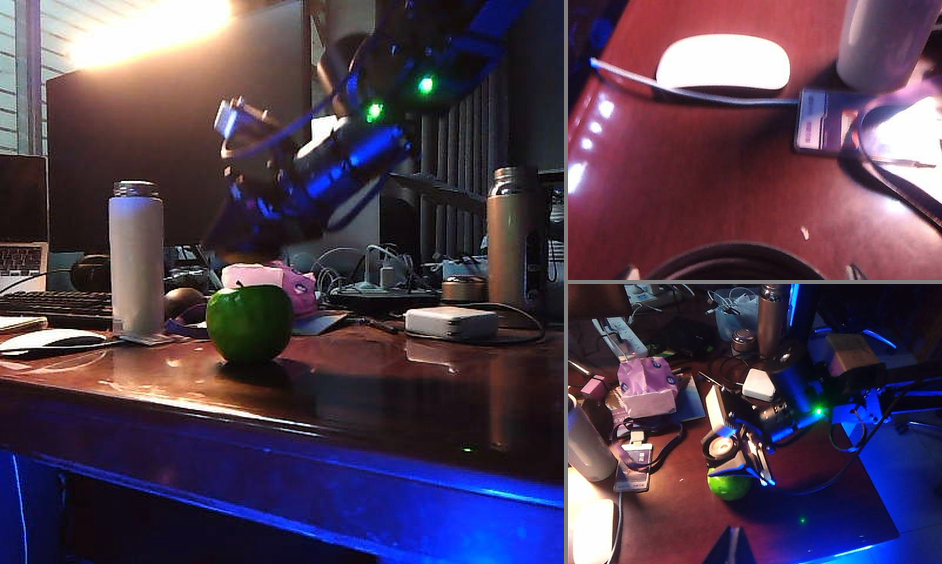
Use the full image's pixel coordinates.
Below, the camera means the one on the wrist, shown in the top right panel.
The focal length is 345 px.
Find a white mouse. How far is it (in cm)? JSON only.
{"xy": [723, 62], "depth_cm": 29.6}
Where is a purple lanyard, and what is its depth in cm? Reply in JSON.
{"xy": [938, 214], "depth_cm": 22.1}
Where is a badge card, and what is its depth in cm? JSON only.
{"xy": [821, 130], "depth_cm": 26.3}
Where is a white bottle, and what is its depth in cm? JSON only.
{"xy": [893, 17], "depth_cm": 23.2}
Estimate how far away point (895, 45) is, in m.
0.25
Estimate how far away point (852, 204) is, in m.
0.23
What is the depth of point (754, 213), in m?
0.23
